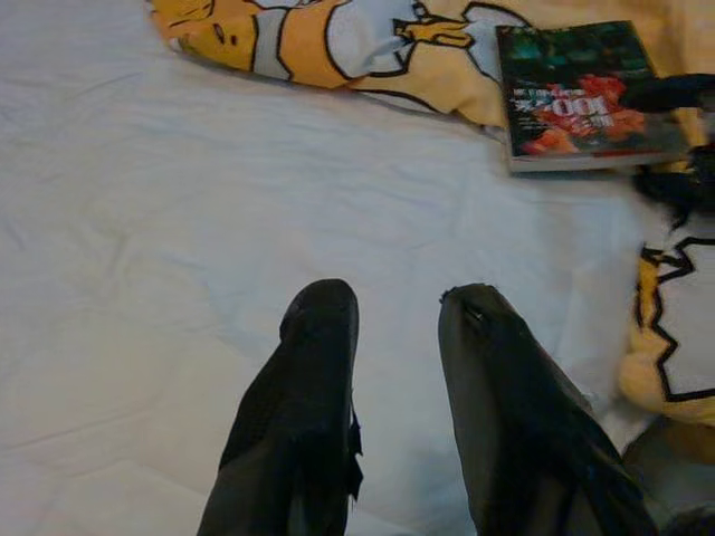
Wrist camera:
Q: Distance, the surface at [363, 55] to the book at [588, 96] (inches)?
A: 8.7
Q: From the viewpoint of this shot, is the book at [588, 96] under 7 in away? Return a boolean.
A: false
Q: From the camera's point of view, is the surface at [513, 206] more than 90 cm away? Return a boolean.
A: false
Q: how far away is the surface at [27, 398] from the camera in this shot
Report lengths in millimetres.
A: 322
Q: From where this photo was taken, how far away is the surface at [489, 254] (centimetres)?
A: 36.5
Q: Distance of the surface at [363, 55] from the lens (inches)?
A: 18.2
